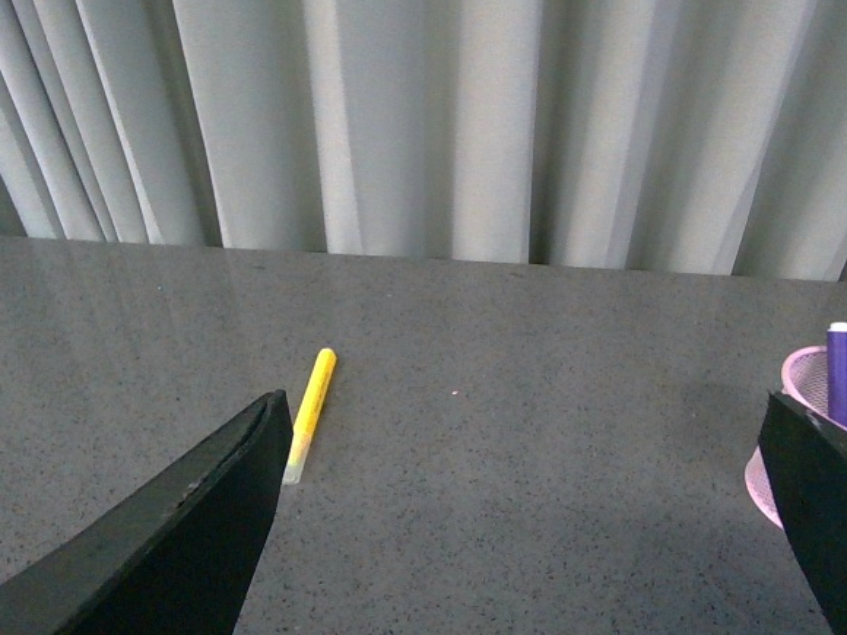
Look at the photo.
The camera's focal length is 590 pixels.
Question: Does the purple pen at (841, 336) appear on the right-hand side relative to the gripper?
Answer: yes

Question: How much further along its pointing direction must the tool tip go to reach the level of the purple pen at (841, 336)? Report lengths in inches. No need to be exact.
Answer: 9

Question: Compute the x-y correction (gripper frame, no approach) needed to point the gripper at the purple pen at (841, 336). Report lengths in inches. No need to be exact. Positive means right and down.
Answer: [9, 6]

